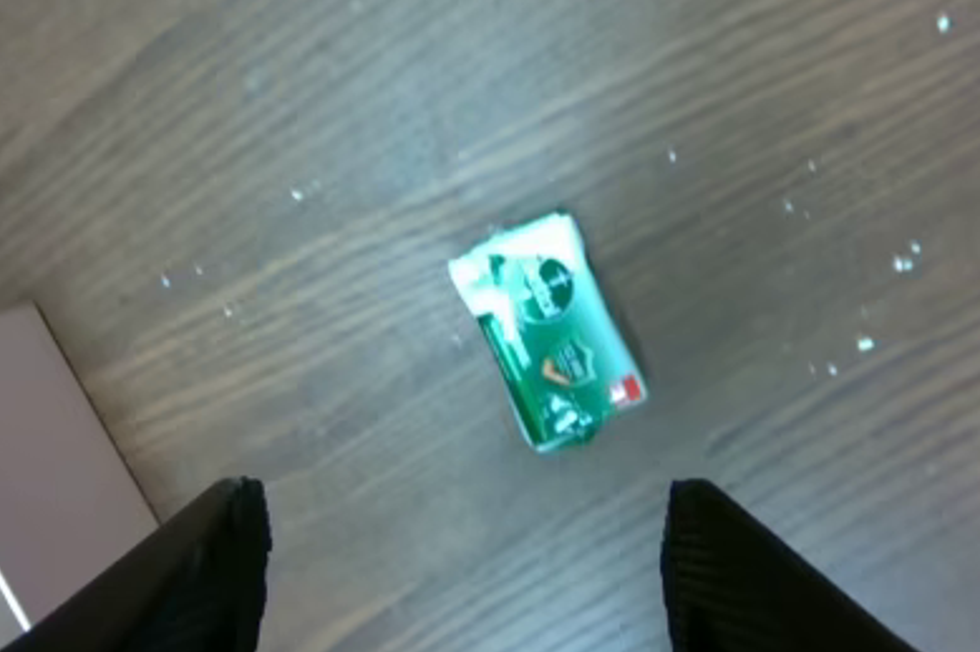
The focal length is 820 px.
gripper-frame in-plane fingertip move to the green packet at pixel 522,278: 3 centimetres right and 9 centimetres down
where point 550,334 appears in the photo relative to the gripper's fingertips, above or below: above
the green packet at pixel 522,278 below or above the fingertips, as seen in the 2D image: above
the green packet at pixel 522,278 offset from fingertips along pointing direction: 23 centimetres
